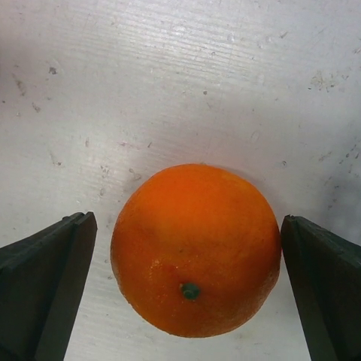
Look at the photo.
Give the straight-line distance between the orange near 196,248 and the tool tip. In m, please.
0.022 meters.
